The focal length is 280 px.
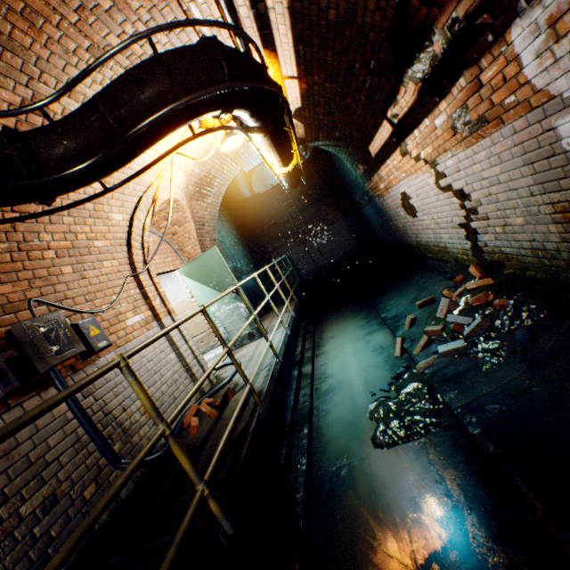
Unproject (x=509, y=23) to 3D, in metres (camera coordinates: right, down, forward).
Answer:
(1.46, -1.70, 1.85)

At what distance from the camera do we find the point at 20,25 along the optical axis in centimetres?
218

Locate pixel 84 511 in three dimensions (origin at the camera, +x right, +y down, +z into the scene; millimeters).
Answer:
(-1690, 1908, 2398)

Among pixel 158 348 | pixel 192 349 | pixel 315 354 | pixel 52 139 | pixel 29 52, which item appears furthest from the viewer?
pixel 315 354

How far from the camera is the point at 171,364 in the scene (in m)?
4.23

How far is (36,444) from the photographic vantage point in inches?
91.6

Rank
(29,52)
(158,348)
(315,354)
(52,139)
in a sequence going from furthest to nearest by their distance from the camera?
(315,354) → (158,348) → (29,52) → (52,139)

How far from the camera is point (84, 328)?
3006 mm

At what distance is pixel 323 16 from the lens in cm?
295

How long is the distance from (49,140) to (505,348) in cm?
450

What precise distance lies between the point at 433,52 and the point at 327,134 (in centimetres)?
398

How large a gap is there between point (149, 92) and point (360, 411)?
13.1ft

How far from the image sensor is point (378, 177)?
6.26 m

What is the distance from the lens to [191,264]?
235 inches

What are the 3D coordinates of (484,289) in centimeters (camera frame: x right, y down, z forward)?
(265, 5, 378)

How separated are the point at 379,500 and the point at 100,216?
4.48 metres

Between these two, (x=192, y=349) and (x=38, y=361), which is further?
(x=192, y=349)

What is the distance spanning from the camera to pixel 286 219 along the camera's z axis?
12.3m

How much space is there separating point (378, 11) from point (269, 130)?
4.60 ft

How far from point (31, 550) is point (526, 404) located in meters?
3.94

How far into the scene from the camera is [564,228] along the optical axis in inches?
93.2

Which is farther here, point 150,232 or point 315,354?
point 315,354

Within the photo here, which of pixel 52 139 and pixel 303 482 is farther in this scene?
pixel 303 482
